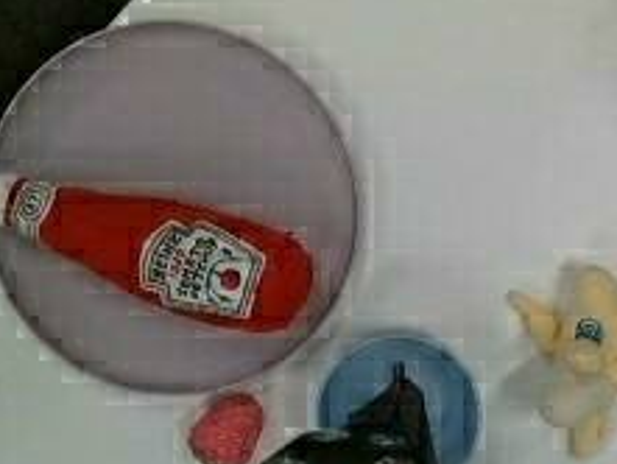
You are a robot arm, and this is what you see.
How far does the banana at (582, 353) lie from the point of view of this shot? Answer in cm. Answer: 58.3 cm, roughly.
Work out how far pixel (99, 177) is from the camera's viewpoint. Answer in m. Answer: That's 0.613 m.
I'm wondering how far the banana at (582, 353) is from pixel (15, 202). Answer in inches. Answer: 15.5 in
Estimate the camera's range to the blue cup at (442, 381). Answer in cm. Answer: The blue cup at (442, 381) sits about 58.9 cm away.
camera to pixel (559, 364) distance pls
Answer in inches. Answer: Estimated at 23.5 in.
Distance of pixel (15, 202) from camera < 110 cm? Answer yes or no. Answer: yes
